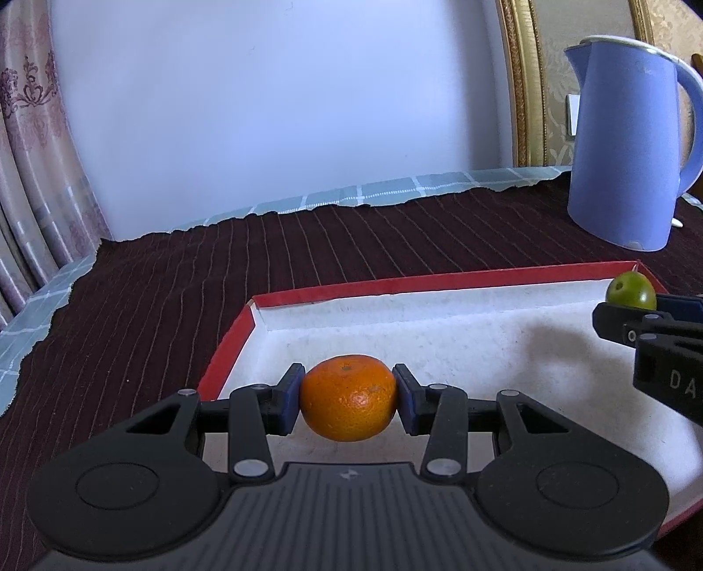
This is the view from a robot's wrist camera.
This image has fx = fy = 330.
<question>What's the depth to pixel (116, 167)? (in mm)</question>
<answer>Around 770 millimeters.</answer>
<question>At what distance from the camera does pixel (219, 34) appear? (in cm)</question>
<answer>Roughly 55.4 centimeters.</answer>
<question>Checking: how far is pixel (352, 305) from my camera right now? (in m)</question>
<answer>I'd say 0.234 meters.</answer>
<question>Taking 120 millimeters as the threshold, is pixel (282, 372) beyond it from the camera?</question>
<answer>yep</answer>
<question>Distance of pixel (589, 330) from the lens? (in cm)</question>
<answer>It's roughly 19.1 centimeters from the lens.</answer>
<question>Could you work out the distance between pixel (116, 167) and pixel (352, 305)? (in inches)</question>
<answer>approx 38.4 inches</answer>
